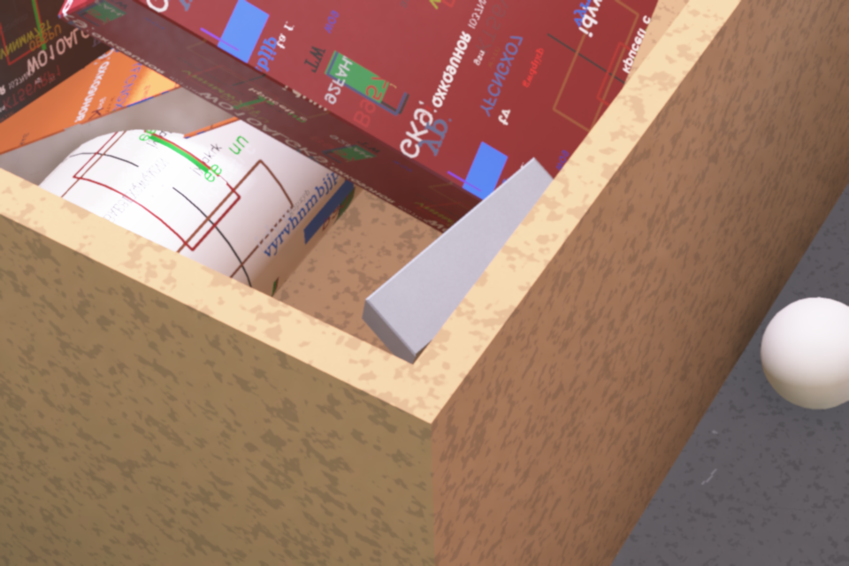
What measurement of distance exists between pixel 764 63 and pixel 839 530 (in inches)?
7.32

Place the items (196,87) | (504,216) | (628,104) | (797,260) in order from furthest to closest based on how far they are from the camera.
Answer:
(797,260) → (196,87) → (504,216) → (628,104)

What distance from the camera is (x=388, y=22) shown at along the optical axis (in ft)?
1.854

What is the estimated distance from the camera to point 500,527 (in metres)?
0.484

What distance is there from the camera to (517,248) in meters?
0.430

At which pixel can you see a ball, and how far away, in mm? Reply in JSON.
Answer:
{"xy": [808, 353], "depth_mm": 640}

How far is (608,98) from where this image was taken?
0.602 metres

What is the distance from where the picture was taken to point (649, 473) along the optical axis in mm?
624

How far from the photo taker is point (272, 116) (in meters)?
0.583

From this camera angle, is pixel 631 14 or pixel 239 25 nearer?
pixel 239 25

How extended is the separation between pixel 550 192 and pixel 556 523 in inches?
5.20

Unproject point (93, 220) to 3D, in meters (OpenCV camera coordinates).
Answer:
(-0.079, -0.015, 0.438)

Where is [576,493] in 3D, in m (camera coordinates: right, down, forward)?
(0.045, 0.062, 0.542)

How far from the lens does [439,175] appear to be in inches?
22.55

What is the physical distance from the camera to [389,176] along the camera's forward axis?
59.5 cm

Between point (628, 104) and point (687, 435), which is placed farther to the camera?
point (687, 435)

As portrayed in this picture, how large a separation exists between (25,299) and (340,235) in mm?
266

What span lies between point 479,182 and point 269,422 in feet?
0.535
